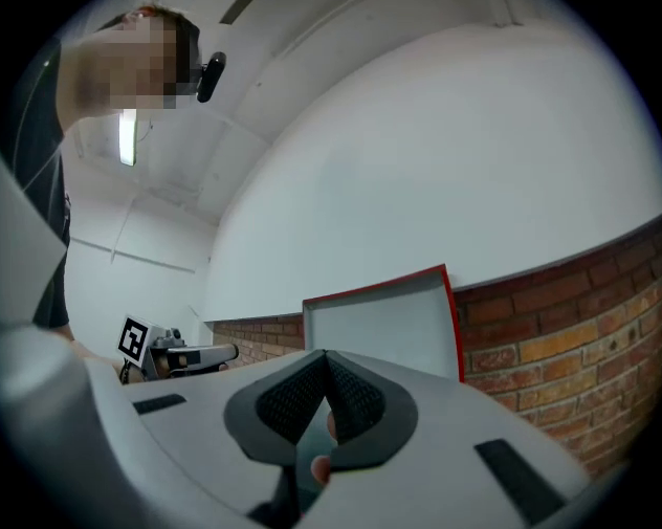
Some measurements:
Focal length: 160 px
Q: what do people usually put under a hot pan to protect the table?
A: a trivet
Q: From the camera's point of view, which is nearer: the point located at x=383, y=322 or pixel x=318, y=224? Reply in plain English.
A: The closer one is the point located at x=383, y=322.
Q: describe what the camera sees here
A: A fisheye view past a dark gripper shows a person in a dark top on the left, a white wall with brick below it, and a red-edged panel or tray in front of the bricks.
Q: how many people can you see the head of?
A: There is one.
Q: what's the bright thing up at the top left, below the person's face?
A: a ceiling light
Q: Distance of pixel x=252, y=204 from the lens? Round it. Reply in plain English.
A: I'd say 45 in.
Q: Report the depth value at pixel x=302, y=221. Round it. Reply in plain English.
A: It's about 23 in away.
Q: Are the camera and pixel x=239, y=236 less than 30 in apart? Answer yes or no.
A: no
